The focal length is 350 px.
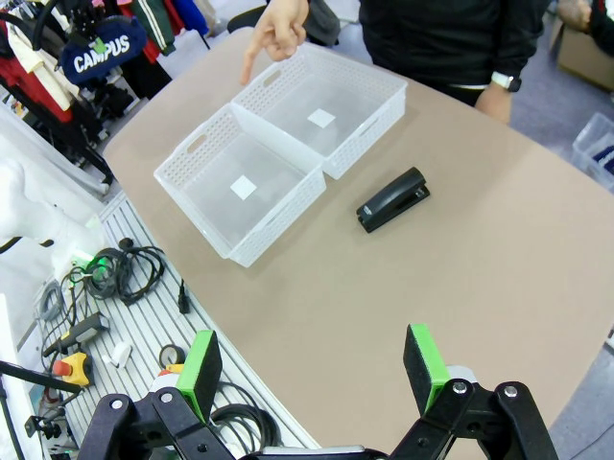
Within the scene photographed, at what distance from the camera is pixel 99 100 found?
273.1cm

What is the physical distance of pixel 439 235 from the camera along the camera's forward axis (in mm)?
494

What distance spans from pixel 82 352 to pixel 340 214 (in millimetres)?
751

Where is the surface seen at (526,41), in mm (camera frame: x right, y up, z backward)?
(405, 361, -482)

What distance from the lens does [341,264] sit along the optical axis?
20.58 inches

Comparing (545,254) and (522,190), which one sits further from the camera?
(522,190)

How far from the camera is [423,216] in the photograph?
0.515 metres

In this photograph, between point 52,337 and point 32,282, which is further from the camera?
point 32,282

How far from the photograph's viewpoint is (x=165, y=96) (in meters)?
0.913

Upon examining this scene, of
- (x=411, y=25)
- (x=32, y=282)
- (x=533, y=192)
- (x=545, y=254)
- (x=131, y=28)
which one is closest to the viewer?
(x=545, y=254)

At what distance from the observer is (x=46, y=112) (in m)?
1.502

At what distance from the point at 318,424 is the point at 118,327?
60.3 cm

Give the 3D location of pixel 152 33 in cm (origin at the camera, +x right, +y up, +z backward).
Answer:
(-84.5, 110.6, -153.5)

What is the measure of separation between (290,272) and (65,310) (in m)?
0.786

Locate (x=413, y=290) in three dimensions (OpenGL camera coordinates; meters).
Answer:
(0.148, -0.077, -0.471)

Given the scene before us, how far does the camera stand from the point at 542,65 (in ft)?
5.444

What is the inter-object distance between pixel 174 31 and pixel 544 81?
7.208ft

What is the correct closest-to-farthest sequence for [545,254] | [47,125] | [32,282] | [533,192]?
[545,254] < [533,192] < [47,125] < [32,282]

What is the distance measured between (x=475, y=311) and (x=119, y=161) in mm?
902

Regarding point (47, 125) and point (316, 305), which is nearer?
point (316, 305)

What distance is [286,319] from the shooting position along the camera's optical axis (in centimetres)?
50.9

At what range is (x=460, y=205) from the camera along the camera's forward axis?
1.651 feet

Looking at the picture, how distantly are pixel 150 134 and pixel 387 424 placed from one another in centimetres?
86.2
